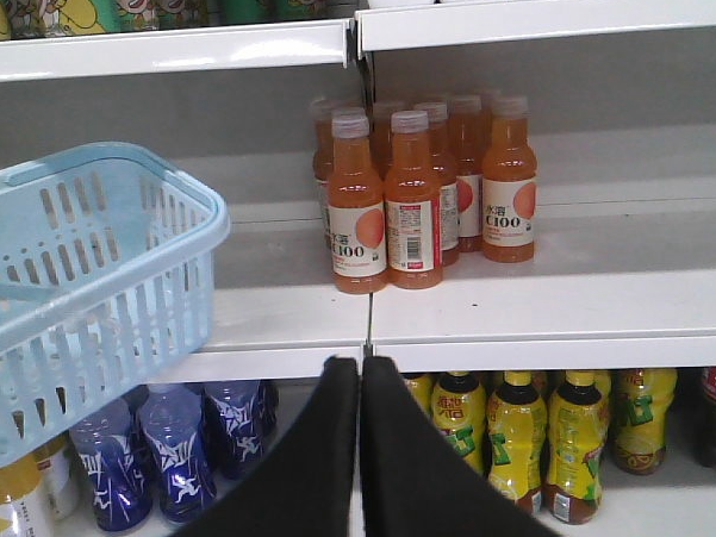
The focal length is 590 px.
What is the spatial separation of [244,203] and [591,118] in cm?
50.8

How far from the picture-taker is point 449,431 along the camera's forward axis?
71.6 centimetres

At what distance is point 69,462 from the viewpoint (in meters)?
0.789

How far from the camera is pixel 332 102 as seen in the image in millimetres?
774

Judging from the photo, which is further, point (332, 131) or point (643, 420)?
point (643, 420)

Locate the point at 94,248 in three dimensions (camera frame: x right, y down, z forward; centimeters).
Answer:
(-28.6, -2.2, 64.2)

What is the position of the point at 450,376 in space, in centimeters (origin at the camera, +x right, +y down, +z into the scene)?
(11.1, 13.1, 71.1)

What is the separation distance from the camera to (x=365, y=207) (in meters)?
0.633

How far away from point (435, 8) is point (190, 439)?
559 mm

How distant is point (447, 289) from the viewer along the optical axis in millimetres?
667

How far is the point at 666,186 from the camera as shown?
835mm

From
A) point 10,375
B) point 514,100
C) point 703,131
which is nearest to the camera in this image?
point 10,375

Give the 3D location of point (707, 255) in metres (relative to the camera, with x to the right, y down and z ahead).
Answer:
(0.413, -0.016, 0.700)

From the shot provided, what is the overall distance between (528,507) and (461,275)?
28.9 cm

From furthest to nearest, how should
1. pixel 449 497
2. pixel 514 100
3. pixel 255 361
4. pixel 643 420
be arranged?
1. pixel 643 420
2. pixel 514 100
3. pixel 255 361
4. pixel 449 497

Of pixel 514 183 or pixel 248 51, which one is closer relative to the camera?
pixel 248 51

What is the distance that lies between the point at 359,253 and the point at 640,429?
1.404 ft

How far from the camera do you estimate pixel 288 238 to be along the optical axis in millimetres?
859

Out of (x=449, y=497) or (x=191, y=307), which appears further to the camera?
(x=191, y=307)

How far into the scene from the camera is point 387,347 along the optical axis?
0.575 m

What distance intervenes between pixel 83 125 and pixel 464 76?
1.792 feet

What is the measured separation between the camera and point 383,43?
45.3 cm

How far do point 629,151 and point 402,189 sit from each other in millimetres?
390
